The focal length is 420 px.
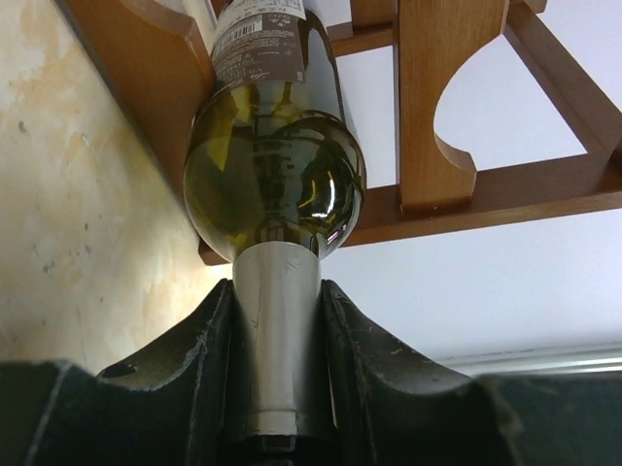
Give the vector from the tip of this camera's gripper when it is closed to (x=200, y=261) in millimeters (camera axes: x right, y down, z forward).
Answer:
(-53, -3, 93)

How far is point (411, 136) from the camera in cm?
18.7

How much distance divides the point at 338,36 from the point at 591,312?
592mm

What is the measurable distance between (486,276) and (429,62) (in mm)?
553

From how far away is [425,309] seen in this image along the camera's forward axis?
68.3 cm

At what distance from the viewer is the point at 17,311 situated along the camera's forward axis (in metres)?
0.104

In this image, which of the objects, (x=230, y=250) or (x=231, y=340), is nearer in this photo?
(x=231, y=340)

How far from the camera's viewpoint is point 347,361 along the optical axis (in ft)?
0.257

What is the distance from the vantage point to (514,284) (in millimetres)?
657

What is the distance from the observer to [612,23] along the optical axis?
0.482 metres

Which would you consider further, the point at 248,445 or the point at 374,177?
the point at 374,177

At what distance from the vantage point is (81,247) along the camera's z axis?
0.440 feet

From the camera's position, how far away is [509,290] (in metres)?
0.663

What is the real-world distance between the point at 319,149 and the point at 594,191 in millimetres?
167

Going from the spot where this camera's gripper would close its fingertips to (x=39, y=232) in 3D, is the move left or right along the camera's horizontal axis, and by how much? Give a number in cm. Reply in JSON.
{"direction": "left", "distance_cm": 6.8}

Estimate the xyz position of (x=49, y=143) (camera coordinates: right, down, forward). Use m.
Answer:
(-0.083, -0.028, 0.125)

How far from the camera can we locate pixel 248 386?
0.098 metres

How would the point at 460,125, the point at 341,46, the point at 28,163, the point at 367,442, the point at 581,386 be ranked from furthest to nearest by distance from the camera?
1. the point at 460,125
2. the point at 341,46
3. the point at 28,163
4. the point at 367,442
5. the point at 581,386

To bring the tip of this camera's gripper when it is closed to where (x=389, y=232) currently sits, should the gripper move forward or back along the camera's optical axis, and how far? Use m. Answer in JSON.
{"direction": "forward", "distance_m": 0.085}

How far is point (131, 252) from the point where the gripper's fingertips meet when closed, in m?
0.065

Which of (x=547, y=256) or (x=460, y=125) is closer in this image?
(x=460, y=125)

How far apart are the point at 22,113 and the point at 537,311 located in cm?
73.5

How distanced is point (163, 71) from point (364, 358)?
132 millimetres

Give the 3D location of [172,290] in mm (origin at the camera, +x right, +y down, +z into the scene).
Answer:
(-67, 28, 198)

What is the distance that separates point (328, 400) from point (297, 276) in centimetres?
3.5

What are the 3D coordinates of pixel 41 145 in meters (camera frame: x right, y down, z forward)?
(-0.083, -0.027, 0.122)

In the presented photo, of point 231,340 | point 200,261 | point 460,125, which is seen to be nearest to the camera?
point 231,340
